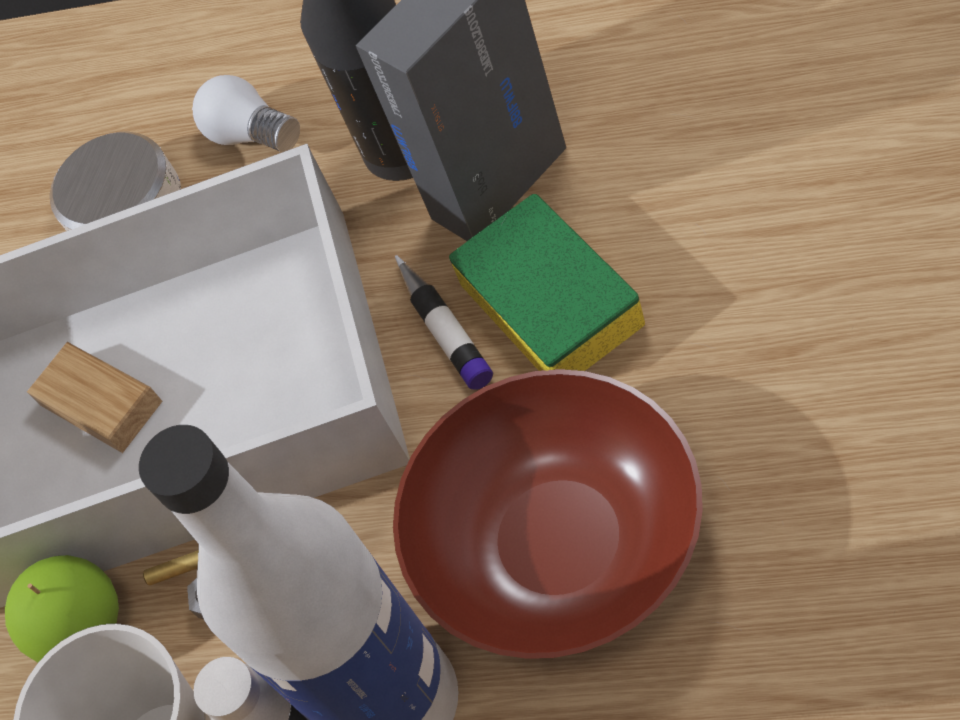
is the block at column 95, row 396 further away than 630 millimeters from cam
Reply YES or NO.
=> YES
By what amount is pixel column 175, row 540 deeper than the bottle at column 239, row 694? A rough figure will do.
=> 159 millimeters
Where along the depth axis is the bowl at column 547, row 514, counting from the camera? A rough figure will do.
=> 846 millimeters
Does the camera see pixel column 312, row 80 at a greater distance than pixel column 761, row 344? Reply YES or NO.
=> YES
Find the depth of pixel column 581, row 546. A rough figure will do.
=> 832 millimeters
